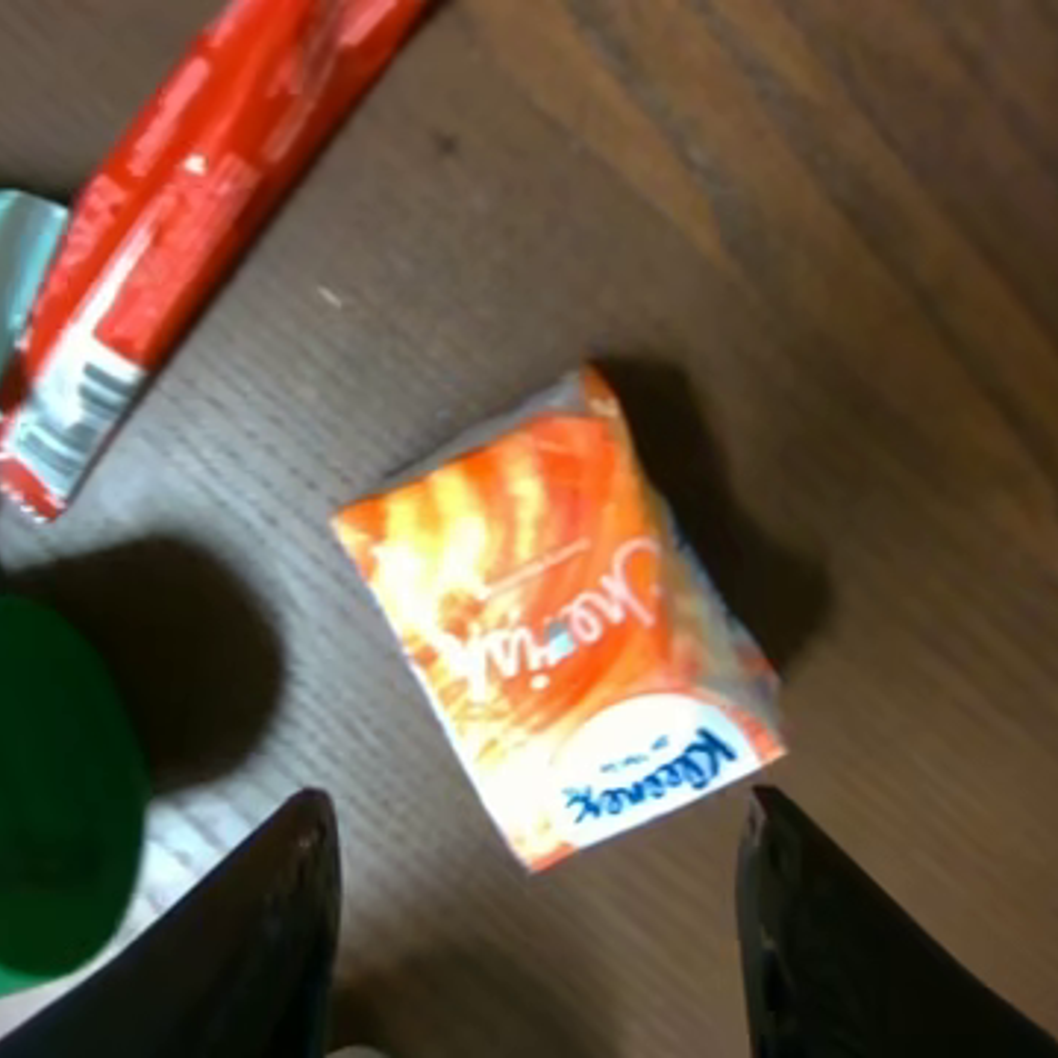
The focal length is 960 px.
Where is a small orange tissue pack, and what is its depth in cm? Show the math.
Location: (556, 648)
Opposite edges: (429, 705), (695, 554)
Apparent size = √((695 − 429)² + (705 − 554)²) = 306 px
Real size ≈ 5.2 cm
Depth = focal length × real size ÷ apparent size = 960 × 5.2 ÷ 306 = 16.3 cm
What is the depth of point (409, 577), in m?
0.157
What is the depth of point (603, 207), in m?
0.175
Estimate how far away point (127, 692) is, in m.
0.196
